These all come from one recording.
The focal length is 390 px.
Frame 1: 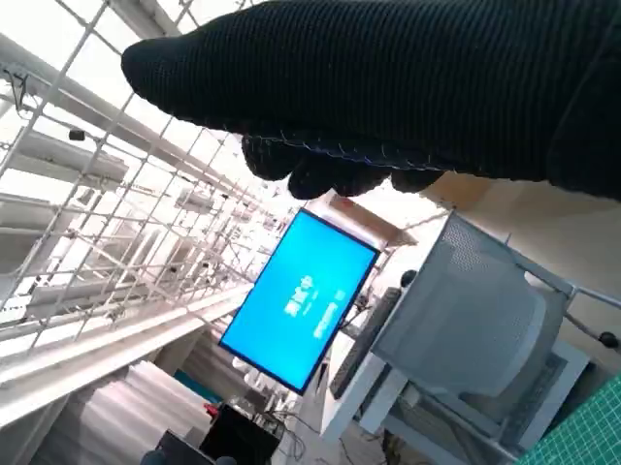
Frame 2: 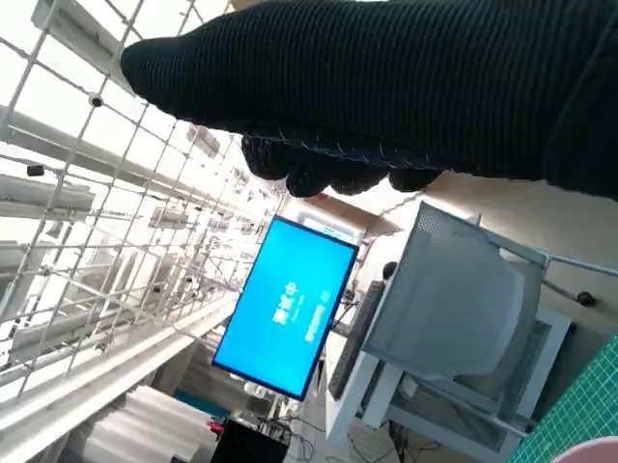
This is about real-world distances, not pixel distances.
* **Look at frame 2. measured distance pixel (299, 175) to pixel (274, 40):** 4.3 centimeters.
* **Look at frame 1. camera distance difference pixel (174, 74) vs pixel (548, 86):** 2.3 centimeters.
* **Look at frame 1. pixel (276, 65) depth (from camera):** 6.4 centimeters.
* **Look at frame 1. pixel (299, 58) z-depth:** 6.2 centimeters.
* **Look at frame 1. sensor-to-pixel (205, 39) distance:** 7.0 centimeters.
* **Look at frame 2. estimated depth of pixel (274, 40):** 6.3 centimeters.
